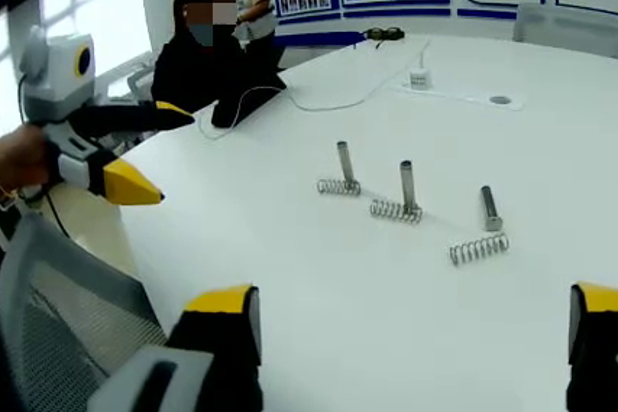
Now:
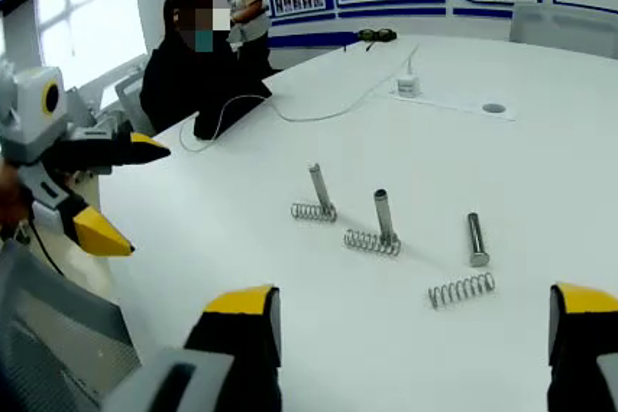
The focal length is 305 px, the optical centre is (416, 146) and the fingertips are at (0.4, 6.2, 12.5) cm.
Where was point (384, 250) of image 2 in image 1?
[407, 218]
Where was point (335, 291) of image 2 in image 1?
[361, 254]
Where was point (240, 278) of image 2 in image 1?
[263, 253]
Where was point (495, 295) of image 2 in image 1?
[510, 254]
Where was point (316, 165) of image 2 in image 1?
[342, 141]
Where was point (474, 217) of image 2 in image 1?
[487, 190]
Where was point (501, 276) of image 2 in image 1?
[514, 238]
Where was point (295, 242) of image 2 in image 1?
[321, 214]
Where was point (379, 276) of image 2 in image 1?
[401, 242]
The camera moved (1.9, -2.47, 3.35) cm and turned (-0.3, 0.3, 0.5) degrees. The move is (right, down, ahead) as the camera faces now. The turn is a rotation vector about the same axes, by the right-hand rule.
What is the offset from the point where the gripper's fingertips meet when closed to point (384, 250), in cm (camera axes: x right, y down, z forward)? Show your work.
Same point in image 1: (407, 218)
Lens distortion: too large to triangulate
Depth by eye: about 26.6 cm
Right of the camera: about -2.9 cm
Down from the camera: about 9.6 cm
From the fingertips = (right, down, depth) - fingertips = (-2.9, 9.6, 26.6) - (0.4, 6.2, 12.5) = (-3.3, 3.4, 14.1) cm
Would closing now pinch that exact spot? no
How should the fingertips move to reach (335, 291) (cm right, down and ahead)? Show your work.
Same point in image 1: (361, 254)
Lens distortion: too large to triangulate
Depth by eye: about 22.9 cm
Right of the camera: about -6.8 cm
Down from the camera: about 12.2 cm
From the fingertips = (right, down, depth) - fingertips = (-6.8, 12.2, 22.9) - (0.4, 6.2, 12.5) = (-7.2, 6.0, 10.4) cm
Would closing now pinch that exact spot? no
